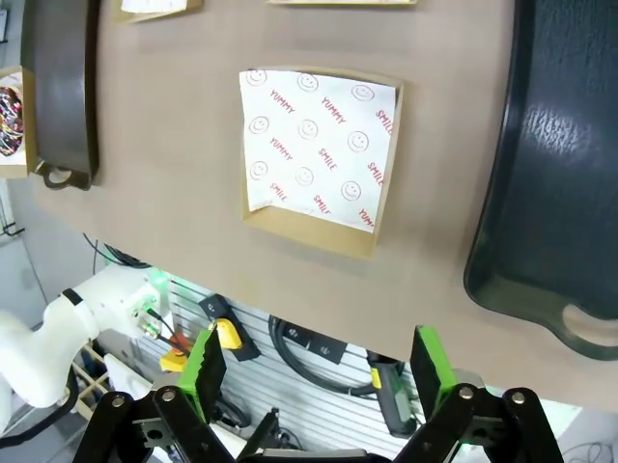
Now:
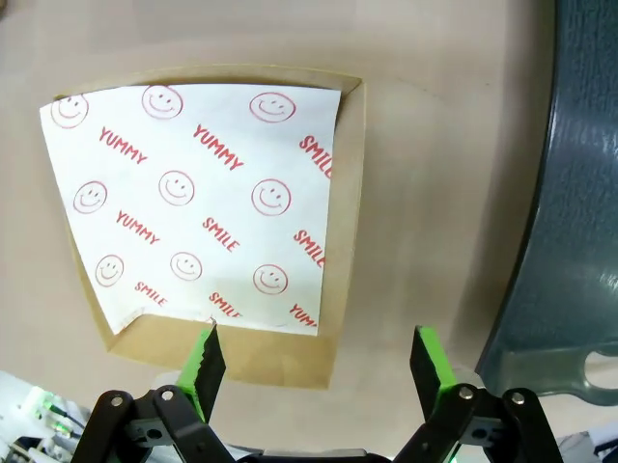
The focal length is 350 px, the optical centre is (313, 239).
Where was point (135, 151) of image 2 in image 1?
[288, 106]
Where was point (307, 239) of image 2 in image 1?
[374, 168]
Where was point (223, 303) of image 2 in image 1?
[321, 203]
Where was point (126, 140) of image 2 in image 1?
[284, 99]
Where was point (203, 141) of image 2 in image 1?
[326, 106]
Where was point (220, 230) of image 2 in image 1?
[328, 156]
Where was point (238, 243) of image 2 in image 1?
[336, 166]
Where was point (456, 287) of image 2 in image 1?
[461, 216]
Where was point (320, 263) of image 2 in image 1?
[380, 184]
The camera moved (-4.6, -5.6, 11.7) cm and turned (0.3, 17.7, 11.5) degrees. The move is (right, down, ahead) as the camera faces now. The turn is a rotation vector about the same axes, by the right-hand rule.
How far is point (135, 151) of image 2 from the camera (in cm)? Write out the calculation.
Match in image 1: (288, 106)
Lens distortion: too large to triangulate
Depth ~ 13.8 cm
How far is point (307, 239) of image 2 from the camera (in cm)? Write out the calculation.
Match in image 1: (374, 168)
Lens distortion: small
Without the rotation = (374, 168) rotated by (-0.3, -17.7, -11.5) degrees = (250, 170)
Disparity in y = 170 - 239 = -69 px
Pixels from centre = 170 - 239 = -69 px
Depth = (focal length * move down - pixels from centre * move ahead) / disparity = (350 * (-5.6) - (-69) * 11.7) / (-69) = (-1960 - (-807.3)) / (-69) = -1152.7 / (-69) = 16.7 cm
